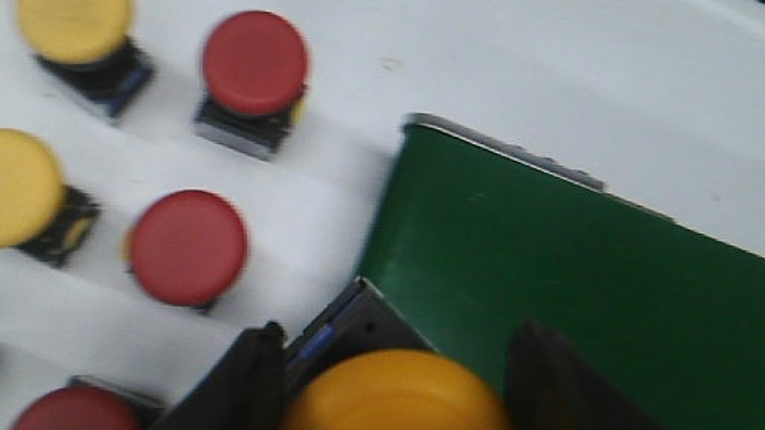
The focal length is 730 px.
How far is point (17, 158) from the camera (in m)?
0.231
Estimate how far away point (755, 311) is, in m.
0.286
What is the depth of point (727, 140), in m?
0.380
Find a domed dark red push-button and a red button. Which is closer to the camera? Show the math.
Domed dark red push-button: pixel (76, 429), depth ≈ 22.2 cm
Red button: pixel (255, 54), depth ≈ 25.6 cm
Comparison: 22.2 < 25.6
Answer: domed dark red push-button
